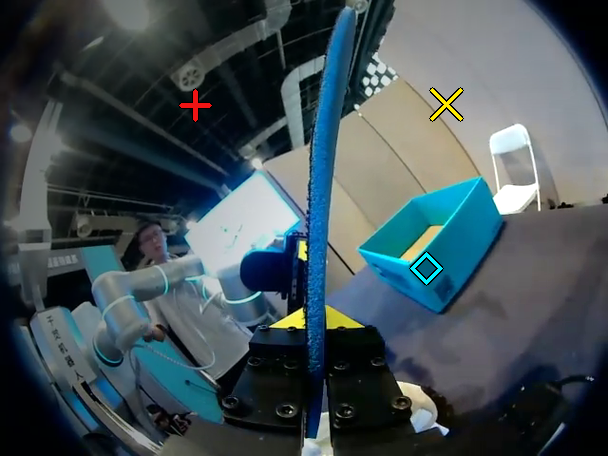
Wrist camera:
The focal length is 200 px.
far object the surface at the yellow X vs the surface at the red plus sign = The surface at the red plus sign.
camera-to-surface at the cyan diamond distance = 325 mm.
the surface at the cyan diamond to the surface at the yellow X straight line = 1652 mm.
